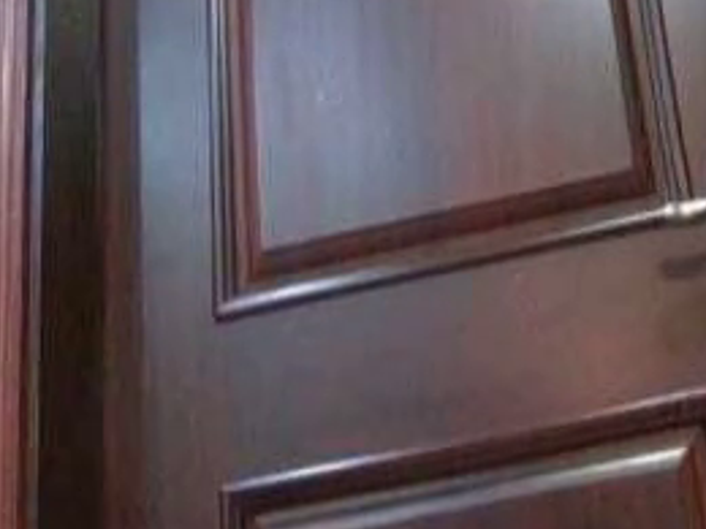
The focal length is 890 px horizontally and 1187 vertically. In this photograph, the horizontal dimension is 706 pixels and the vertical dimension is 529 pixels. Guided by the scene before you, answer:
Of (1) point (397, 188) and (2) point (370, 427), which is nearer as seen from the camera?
(2) point (370, 427)

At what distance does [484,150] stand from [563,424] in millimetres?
213

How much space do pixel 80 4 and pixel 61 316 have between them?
0.26m

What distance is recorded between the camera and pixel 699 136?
781 mm

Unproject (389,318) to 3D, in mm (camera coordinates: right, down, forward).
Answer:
(35, 37, 799)

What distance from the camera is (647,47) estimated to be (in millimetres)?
822

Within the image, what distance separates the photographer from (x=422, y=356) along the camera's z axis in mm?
780

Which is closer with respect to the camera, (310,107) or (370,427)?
(370,427)

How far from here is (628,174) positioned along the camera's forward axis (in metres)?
0.79

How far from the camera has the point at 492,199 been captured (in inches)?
31.91

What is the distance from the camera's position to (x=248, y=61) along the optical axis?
0.92m

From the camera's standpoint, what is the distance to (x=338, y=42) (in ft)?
2.97

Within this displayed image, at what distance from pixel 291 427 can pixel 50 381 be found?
0.20 meters

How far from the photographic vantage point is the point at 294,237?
0.85 metres

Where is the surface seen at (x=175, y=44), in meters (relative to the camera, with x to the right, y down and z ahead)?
(-0.175, -0.164, 0.950)

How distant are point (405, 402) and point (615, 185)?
24.0cm

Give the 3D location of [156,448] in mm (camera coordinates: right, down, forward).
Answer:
(-175, 126, 813)

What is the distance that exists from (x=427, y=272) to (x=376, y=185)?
0.09 m

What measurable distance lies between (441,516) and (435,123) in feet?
0.94

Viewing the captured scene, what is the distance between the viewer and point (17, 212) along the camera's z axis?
783 mm
